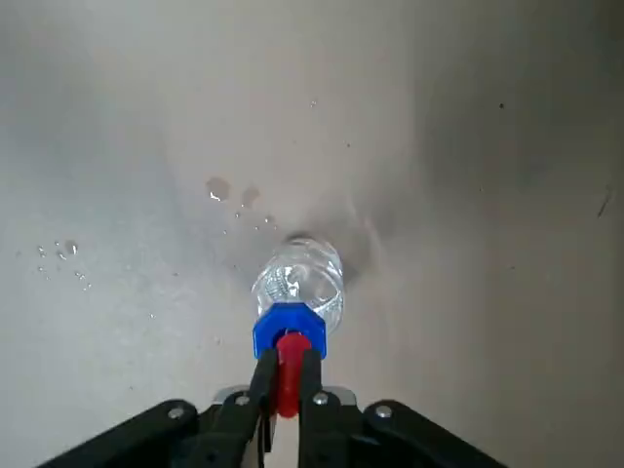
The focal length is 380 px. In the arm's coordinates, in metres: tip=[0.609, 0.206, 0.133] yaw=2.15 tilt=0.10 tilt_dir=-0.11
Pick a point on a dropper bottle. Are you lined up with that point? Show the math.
Dropper bottle: pixel (298, 280)
Spot straight below the gripper: (313, 276)
Error right in the picture ≈ -0.003 m
Error up in the picture ≈ 0.019 m
Picture right, in the arm's axes = (cos(yaw), sin(yaw)) = (cos(2.15), sin(2.15)) = (-0.547, 0.837)
Picture up, in the arm's axes = (-sin(yaw), cos(yaw)) = (-0.837, -0.547)
Move = error right × picture right + error up × picture up = -0.003 × (-0.547, 0.837) + 0.019 × (-0.837, -0.547) = (-0.014, -0.013) m
New position = tip + move = (0.609, 0.206) + (-0.014, -0.013) = (0.595, 0.193) m
Distance to move = √((-0.014)² + (-0.013)²) = 0.019 m
Lined up (within 0.02 m)? 0.019 < 0.02, so yes
